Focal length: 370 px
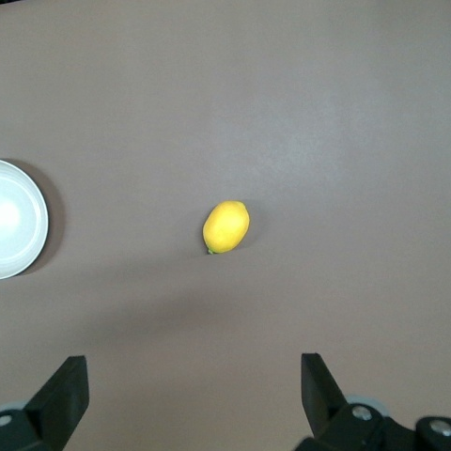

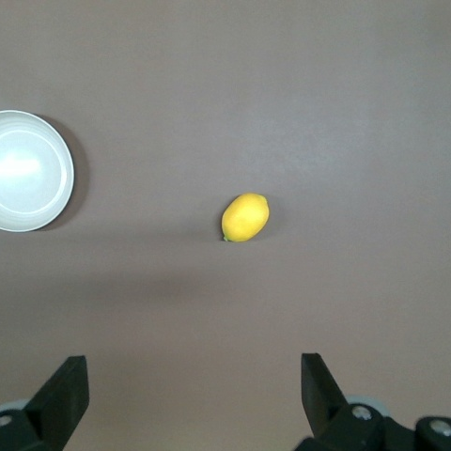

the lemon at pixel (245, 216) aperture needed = 6 cm.
